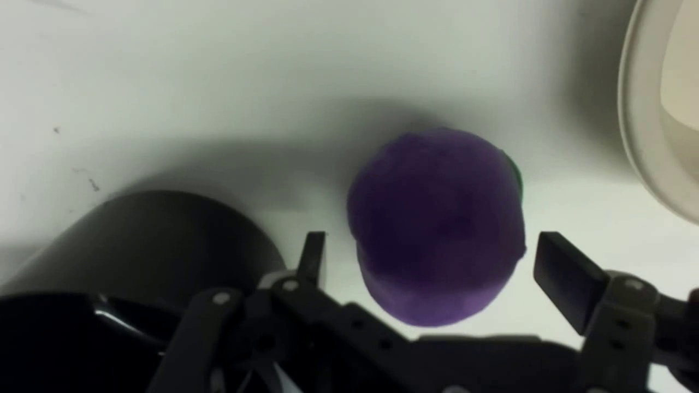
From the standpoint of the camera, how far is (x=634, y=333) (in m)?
0.088

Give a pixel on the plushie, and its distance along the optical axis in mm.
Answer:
[437, 229], 133 mm

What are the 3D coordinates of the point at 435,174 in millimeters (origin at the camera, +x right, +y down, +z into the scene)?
(28, -8, 135)

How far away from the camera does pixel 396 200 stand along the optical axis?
137 millimetres

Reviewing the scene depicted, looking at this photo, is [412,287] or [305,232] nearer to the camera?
[412,287]

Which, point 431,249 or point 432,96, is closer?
point 431,249

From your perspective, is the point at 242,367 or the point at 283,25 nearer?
the point at 242,367

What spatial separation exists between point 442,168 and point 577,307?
6.3cm

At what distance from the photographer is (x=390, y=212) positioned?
13.7 cm

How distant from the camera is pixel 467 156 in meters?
0.140

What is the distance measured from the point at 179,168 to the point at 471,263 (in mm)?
134

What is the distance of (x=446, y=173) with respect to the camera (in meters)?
0.135

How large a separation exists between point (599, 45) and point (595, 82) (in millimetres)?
15

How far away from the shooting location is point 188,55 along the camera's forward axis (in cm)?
16.4

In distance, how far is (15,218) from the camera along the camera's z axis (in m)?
0.192

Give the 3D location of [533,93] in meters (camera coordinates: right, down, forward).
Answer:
(0.080, -0.046, 0.175)

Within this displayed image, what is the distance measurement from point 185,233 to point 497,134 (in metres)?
0.141

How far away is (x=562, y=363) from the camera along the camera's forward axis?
87 mm
